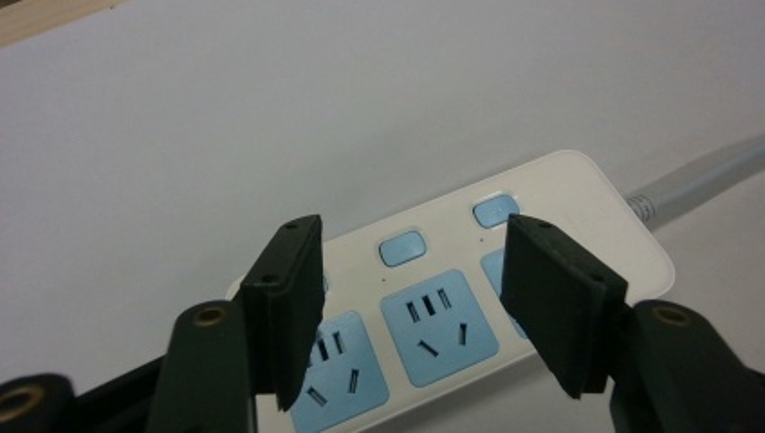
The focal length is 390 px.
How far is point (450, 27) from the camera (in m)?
0.259
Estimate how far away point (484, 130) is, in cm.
21.9
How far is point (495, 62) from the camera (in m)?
0.242
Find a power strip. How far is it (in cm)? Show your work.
Location: (417, 329)
Endpoints: (407, 212), (479, 375)
Size in pixels = sqrt((479 - 407)^2 + (375 - 212)^2) = 178 px
True size ≈ 6.9 cm
Depth = focal length * true size / size in pixels = 390 * 6.9 / 178 = 15.1 cm
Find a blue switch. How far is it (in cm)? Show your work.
Location: (403, 248)
Endpoints: (381, 257), (423, 240)
Size in pixels = sqrt((423 - 381)^2 + (257 - 240)^2) = 45 px
True size ≈ 1.8 cm
Depth = focal length * true size / size in pixels = 390 * 1.8 / 45 = 15.6 cm
